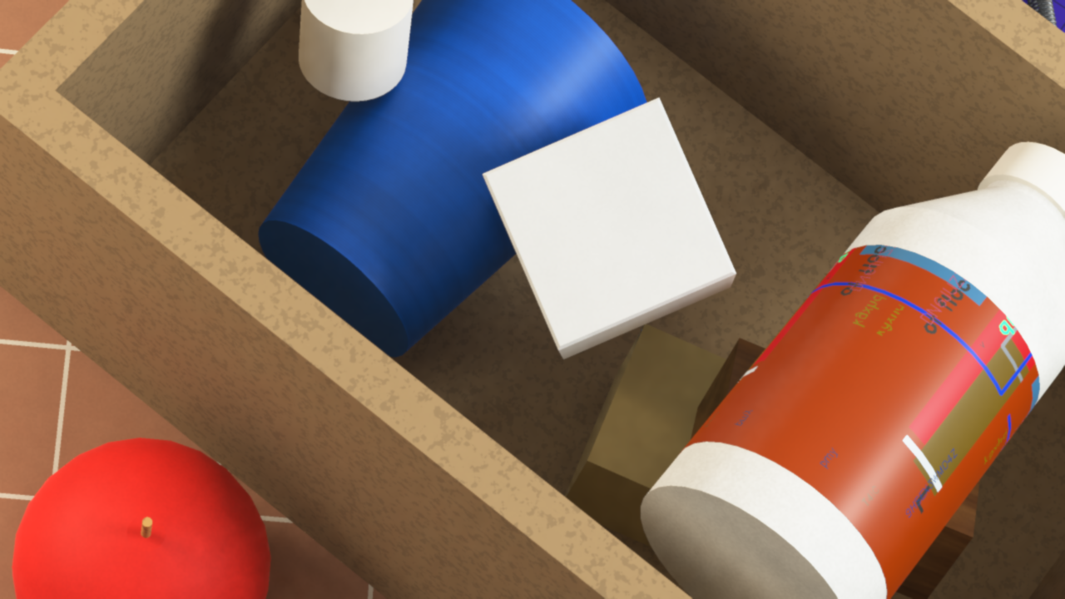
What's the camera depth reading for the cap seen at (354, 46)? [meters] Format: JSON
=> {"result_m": 0.745}
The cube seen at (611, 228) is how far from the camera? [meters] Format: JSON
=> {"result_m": 0.713}
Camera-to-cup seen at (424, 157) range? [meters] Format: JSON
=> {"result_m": 0.757}
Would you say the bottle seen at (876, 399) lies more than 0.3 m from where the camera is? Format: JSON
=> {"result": true}
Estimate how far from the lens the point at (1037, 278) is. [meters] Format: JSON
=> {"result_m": 0.710}
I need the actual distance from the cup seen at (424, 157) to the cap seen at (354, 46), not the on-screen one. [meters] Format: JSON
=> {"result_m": 0.036}
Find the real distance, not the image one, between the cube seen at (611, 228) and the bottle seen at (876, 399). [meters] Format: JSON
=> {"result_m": 0.081}
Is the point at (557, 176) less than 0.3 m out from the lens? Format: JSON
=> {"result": false}
